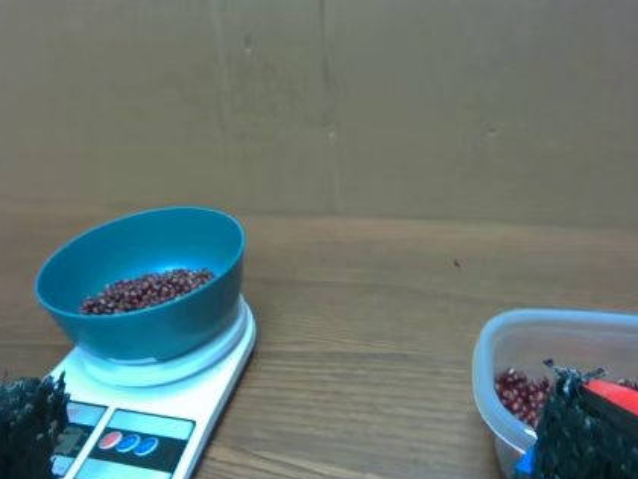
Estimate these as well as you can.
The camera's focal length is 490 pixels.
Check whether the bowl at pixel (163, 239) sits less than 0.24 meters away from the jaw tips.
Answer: No.
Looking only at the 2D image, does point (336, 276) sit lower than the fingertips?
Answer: No.
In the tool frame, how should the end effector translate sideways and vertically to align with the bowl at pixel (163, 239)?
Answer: Left: 0.140 meters; down: 0.141 meters.
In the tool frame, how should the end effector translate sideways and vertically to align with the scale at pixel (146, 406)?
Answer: Left: 0.118 meters; down: 0.201 meters.
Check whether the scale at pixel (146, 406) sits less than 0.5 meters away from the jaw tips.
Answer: Yes.
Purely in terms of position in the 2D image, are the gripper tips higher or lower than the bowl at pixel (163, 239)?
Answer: Lower.
